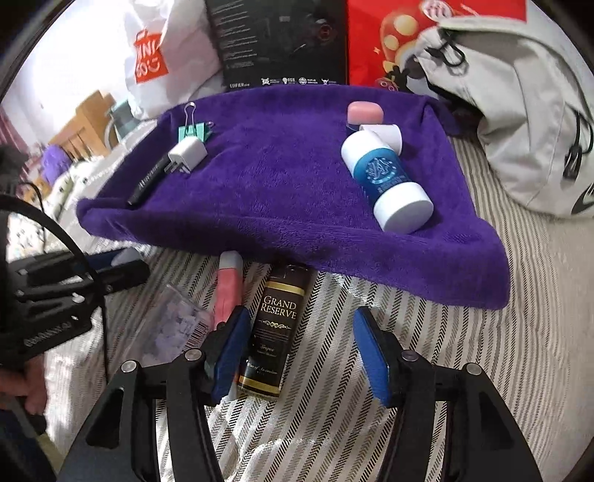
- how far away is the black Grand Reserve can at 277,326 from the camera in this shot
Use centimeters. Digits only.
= 11.5
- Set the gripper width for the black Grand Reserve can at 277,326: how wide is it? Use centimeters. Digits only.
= 2.3
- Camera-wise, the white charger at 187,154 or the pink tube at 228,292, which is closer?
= pink tube
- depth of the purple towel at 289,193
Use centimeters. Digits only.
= 16.8
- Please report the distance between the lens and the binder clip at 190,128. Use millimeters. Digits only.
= 219
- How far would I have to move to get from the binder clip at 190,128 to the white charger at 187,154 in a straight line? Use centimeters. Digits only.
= 6.6
